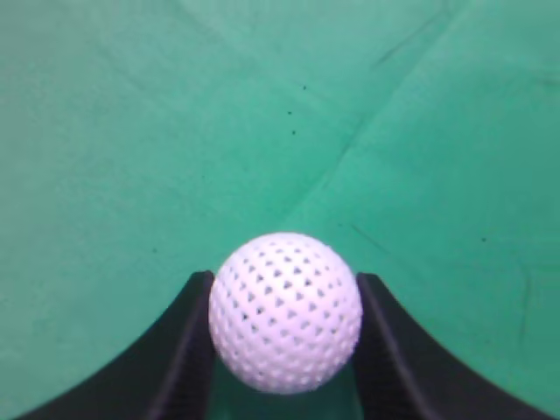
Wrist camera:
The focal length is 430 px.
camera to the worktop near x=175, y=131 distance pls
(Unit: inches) 5.9 in from the camera.
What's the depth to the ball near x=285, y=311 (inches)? 3.5 in, roughly.
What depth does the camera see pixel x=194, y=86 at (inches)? Estimated at 5.9 in.
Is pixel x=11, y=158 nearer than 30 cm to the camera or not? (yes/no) yes
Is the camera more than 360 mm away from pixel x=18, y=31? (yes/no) no
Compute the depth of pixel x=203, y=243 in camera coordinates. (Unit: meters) The camera is 0.148 m from pixel x=203, y=243.
